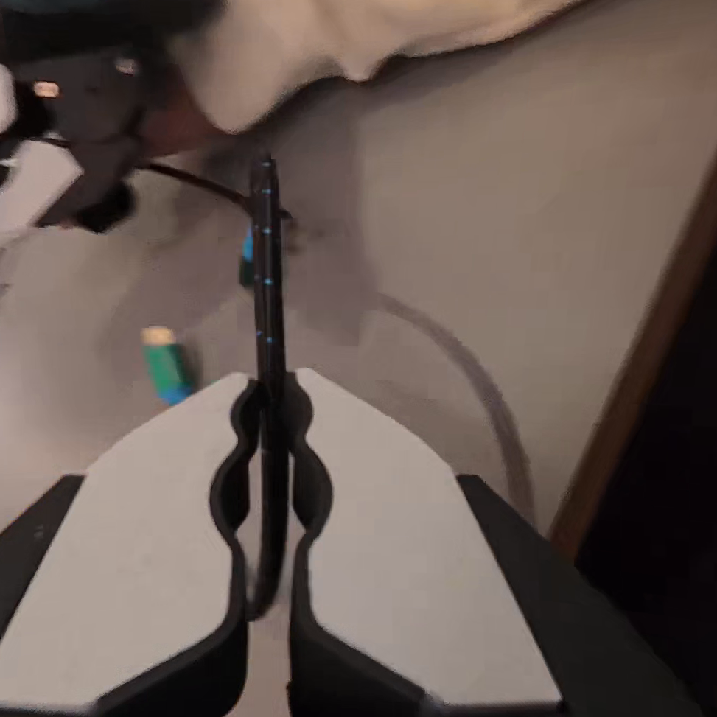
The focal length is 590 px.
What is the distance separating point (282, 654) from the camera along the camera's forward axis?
0.21 m

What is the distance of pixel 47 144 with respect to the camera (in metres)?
0.28

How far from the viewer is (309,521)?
9.7 cm

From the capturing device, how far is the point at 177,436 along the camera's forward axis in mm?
99

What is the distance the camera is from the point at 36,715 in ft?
0.17

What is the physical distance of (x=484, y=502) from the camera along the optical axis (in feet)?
0.30

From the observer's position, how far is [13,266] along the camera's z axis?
51.3cm

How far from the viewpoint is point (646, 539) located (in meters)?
0.24
